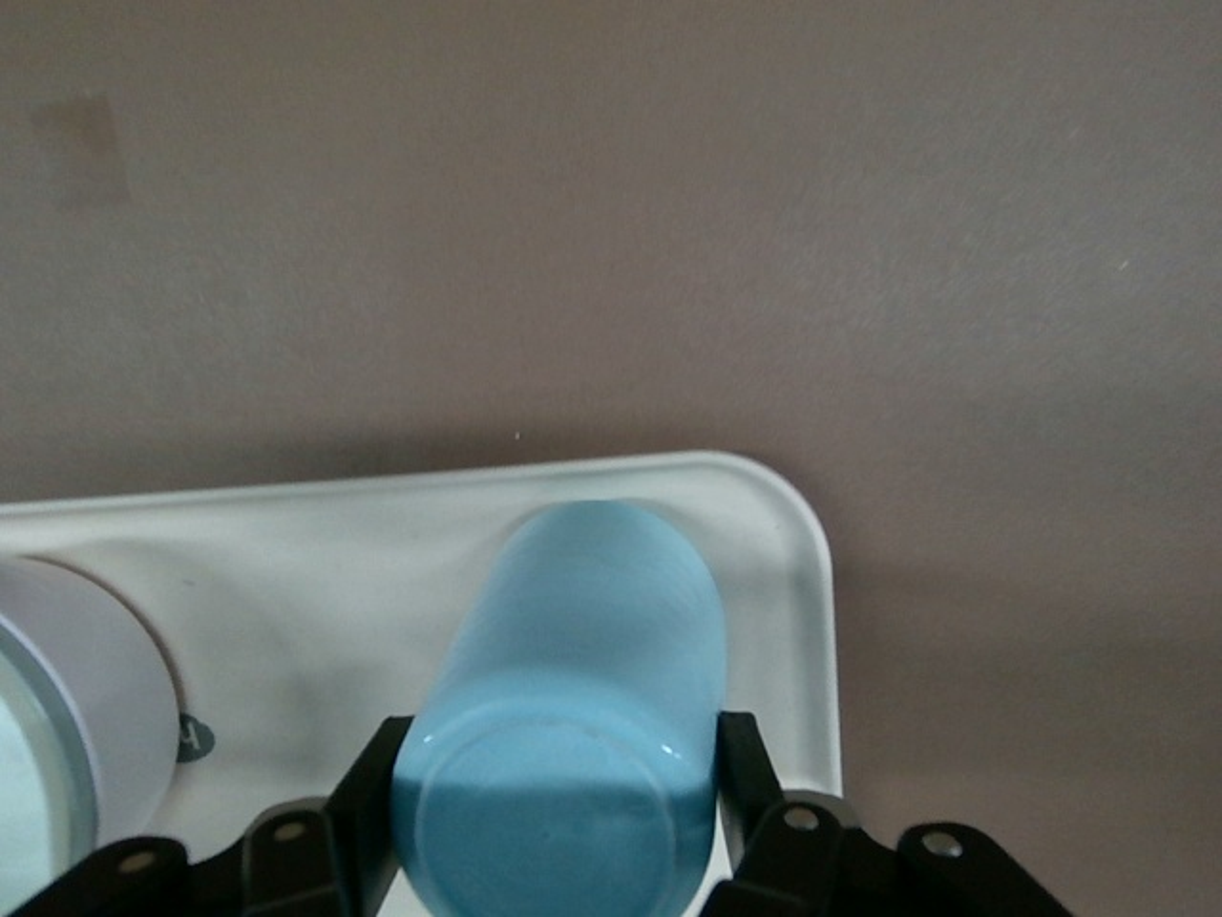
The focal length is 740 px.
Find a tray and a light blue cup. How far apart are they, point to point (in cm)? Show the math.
Tray: at (302, 606), depth ≈ 21.9 cm
Light blue cup: at (554, 791), depth ≈ 12.1 cm
Difference in the image plane ≈ 8.4 cm
Depth difference = 21.9 - 12.1 = 9.8 cm
Distance = sqrt(difference in the image plane^2 + depth difference^2) = sqrt(8.4^2 + 9.8^2) = 12.9 cm
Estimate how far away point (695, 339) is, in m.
0.201
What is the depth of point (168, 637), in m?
0.223
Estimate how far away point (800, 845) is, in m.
0.106
